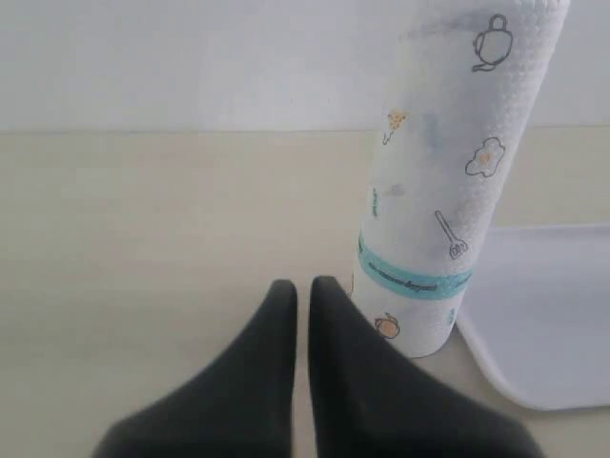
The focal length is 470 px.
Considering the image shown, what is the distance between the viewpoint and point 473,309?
15.27 inches

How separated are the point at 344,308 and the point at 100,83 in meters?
0.617

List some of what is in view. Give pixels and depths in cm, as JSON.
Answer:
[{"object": "roll", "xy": [448, 181], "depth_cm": 26.1}]

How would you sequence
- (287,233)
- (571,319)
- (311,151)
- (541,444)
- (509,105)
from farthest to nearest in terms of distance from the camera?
(311,151) > (287,233) > (571,319) > (541,444) > (509,105)

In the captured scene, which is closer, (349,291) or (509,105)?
(509,105)

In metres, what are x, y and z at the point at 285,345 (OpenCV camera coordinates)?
(-0.003, 0.024, 0.083)

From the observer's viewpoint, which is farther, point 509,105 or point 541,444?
point 541,444

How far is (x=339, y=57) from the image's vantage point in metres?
0.633

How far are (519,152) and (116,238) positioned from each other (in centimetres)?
52.9

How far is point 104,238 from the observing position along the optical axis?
0.455 metres

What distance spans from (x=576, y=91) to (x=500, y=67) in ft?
1.888

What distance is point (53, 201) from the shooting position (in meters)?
0.507

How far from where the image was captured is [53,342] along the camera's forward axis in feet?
1.135

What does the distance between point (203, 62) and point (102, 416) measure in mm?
452

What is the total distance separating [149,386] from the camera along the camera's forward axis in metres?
0.317

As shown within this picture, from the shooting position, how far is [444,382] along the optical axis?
32.9cm

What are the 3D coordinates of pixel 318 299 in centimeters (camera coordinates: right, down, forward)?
(0.3, 2.0, 10.2)

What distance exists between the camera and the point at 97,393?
311 millimetres
